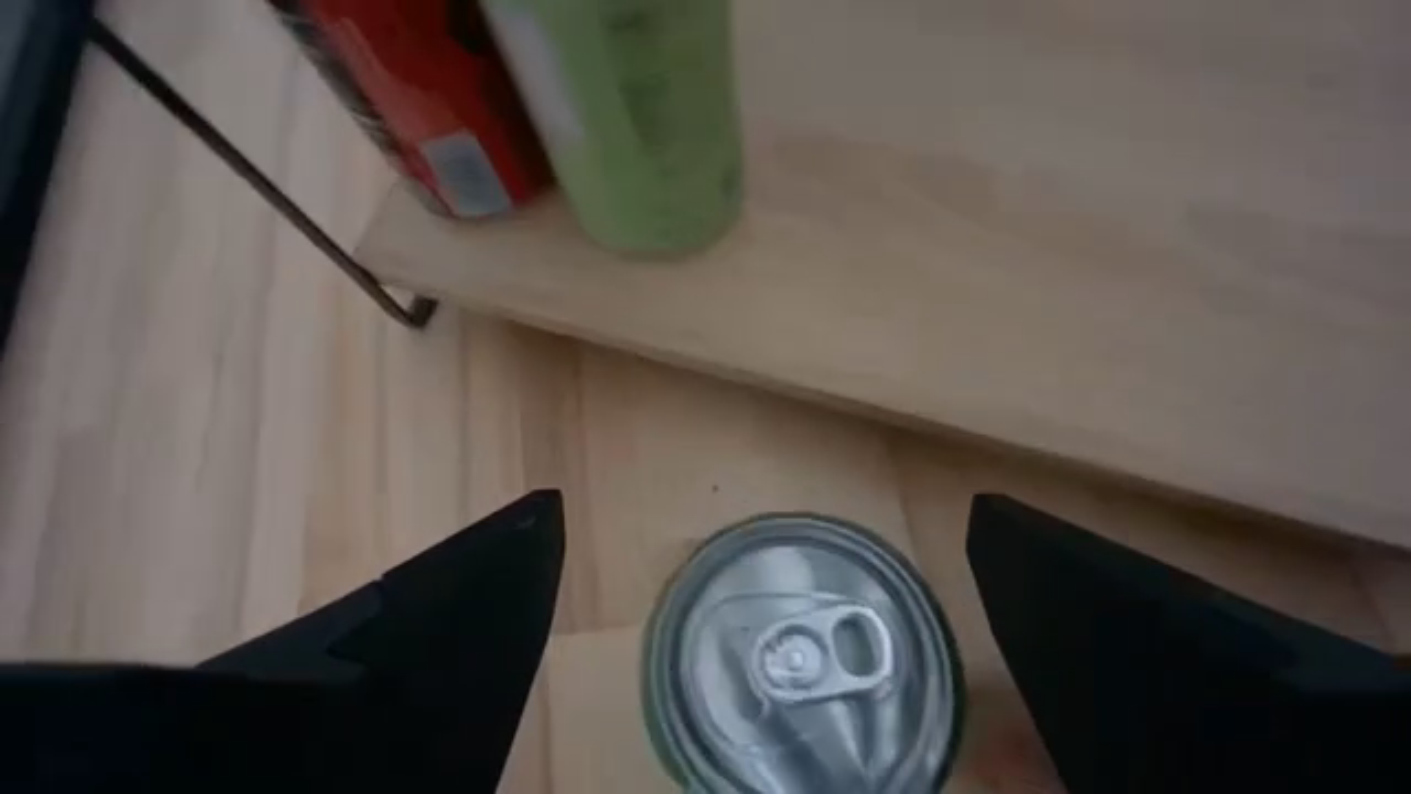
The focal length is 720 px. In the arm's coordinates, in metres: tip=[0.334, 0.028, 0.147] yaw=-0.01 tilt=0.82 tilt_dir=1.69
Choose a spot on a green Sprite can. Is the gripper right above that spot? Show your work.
Green Sprite can: at (805, 658)
Going straight down, the gripper lands at: (786, 573)
Gap right in the picture ≈ 0.003 m
Gap up in the picture ≈ -0.015 m
Picture right, in the arm's axes = (cos(yaw), sin(yaw)) = (cos(-0.01), sin(-0.01)) = (1.000, -0.010)
Picture up, in the arm's axes = (-sin(yaw), cos(yaw)) = (0.010, 1.000)
Move = gap right · picture right + gap up · picture up = 0.003 · (1.000, -0.010) + (-0.015) · (0.010, 1.000) = (0.003, -0.015) m
Target = tip + move = (0.334, 0.028) + (0.003, -0.015) = (0.337, 0.013) m
Length of the move = √(0.003² + (-0.015)²) = 0.015 m
Lined up (within 0.02 m)? 0.015 < 0.02, so yes
